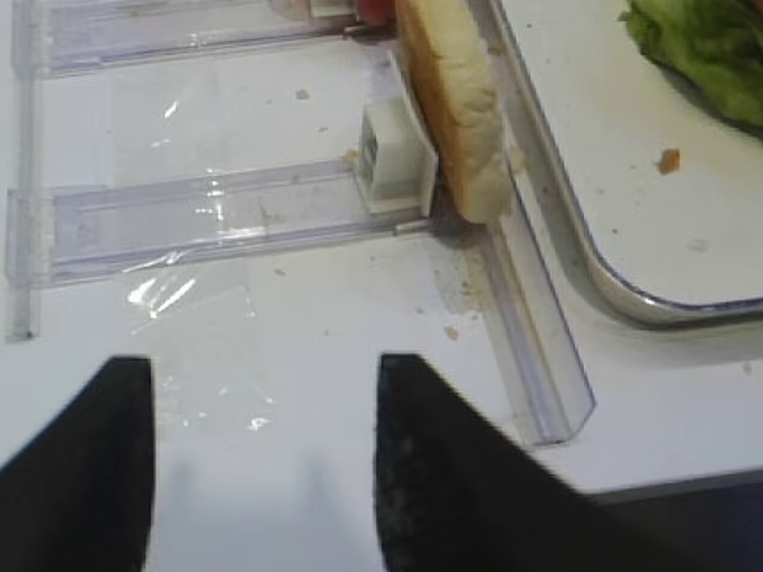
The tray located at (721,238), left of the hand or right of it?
right
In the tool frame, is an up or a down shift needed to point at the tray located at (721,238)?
down
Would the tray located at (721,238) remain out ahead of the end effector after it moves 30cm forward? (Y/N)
N
